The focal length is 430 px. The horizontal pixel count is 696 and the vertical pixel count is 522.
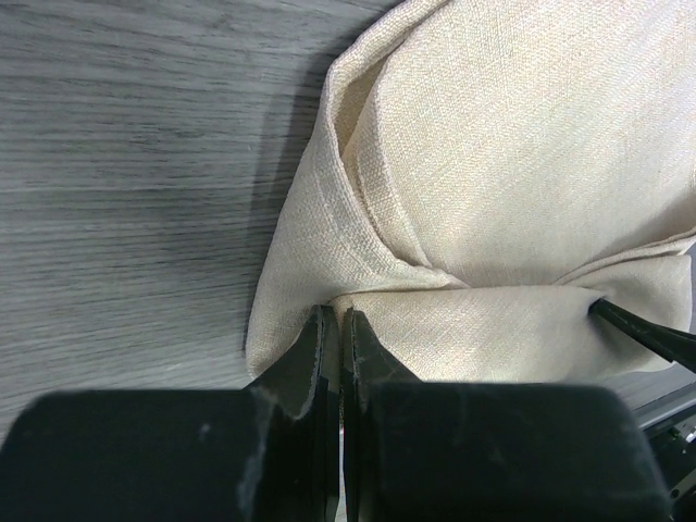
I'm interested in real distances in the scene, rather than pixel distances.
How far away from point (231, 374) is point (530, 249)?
0.142 meters

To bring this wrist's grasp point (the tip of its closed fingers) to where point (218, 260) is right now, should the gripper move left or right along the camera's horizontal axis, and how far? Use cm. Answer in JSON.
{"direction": "left", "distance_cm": 3.6}

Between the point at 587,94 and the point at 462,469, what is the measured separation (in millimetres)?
181

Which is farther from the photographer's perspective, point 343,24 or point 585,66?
point 585,66

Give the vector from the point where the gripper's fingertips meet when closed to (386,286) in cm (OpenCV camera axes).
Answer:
(1.7, -1.0, 0.4)

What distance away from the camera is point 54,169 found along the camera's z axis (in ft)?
0.321

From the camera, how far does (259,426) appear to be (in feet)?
0.105

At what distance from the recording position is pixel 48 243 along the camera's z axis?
0.105 meters

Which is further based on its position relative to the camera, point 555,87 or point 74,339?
point 555,87

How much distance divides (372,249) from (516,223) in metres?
0.084

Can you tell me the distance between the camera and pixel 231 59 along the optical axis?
0.104m

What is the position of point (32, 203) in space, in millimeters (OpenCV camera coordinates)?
(-75, -14, 99)

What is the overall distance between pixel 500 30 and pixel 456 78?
0.020 meters

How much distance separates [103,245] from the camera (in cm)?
11.1

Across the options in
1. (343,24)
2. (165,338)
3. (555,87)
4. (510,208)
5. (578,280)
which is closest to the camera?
(343,24)

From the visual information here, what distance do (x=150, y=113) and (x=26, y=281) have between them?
53 mm

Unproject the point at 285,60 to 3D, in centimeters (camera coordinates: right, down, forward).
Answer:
(-1.6, -5.2, 11.0)

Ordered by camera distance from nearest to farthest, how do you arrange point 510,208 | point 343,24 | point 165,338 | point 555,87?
point 343,24 < point 165,338 < point 555,87 < point 510,208

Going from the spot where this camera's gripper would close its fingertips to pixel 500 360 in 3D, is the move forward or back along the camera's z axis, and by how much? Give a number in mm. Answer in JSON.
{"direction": "forward", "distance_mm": 34}

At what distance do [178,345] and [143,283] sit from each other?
0.086 feet

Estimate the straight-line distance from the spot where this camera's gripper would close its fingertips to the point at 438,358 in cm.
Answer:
4.5

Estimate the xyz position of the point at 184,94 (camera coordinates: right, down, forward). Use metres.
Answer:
(-0.040, -0.041, 0.103)

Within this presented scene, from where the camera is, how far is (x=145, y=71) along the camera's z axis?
0.097m

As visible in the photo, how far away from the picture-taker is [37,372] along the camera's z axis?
0.119 m

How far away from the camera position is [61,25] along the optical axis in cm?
8.7

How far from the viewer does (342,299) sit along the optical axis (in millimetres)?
147

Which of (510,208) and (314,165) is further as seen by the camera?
(510,208)
